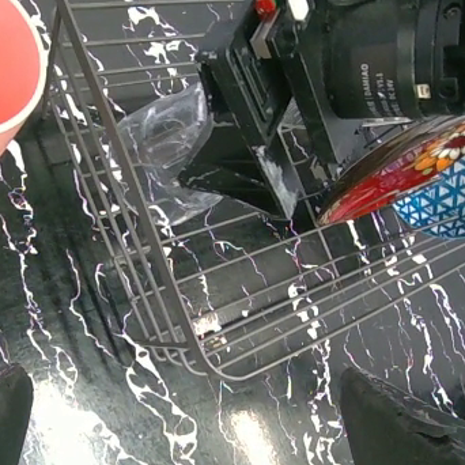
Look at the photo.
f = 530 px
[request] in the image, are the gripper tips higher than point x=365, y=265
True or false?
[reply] False.
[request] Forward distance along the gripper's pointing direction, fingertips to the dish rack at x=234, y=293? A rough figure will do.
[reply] Approx. 8 inches.
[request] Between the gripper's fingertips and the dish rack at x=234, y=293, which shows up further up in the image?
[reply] The dish rack at x=234, y=293.
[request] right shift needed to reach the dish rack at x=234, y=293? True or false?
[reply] True.
